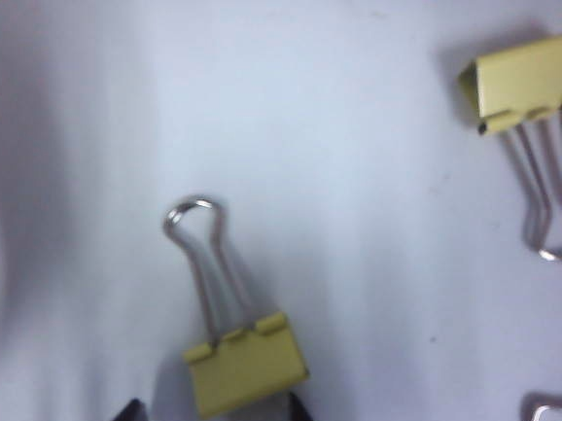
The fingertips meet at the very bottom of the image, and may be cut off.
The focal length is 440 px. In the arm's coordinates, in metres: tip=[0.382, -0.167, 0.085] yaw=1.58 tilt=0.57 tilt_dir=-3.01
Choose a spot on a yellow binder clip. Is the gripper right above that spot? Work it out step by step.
Yellow binder clip: at (249, 364)
Spot straight below the gripper: (216, 411)
Offset right in the picture ~ 0.006 m
Offset up in the picture ~ 0.010 m
Picture right, in the arm's axes = (cos(yaw), sin(yaw)) = (cos(1.58), sin(1.58)) = (-0.009, 1.000)
Picture up, in the arm's axes = (-sin(yaw), cos(yaw)) = (-1.000, -0.009)
Move = offset right * picture right + offset up * picture up = 0.006 * (-0.009, 1.000) + 0.010 * (-1.000, -0.009) = (-0.010, 0.006) m
Target = tip + move = (0.382, -0.167) + (-0.010, 0.006) = (0.372, -0.161) m
Length of the move = sqrt((-0.010)**2 + 0.006**2) = 0.012 m
Lined up (within 0.02 m)? 0.012 < 0.02, so yes
